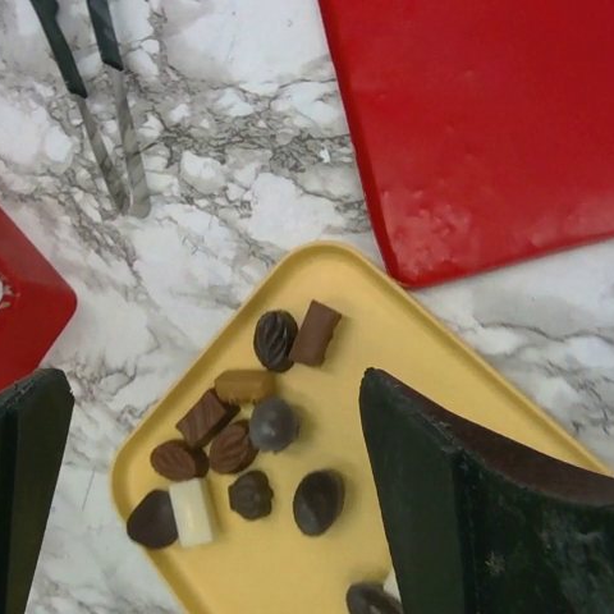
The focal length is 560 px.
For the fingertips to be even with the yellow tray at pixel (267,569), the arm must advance 0.008m.
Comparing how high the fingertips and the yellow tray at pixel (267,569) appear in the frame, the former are higher.
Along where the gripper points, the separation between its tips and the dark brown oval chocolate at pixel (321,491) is 0.031m.
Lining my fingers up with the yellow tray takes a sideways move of 0.026m right.
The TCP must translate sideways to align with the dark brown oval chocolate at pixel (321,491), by 0.052m right.
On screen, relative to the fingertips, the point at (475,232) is higher.
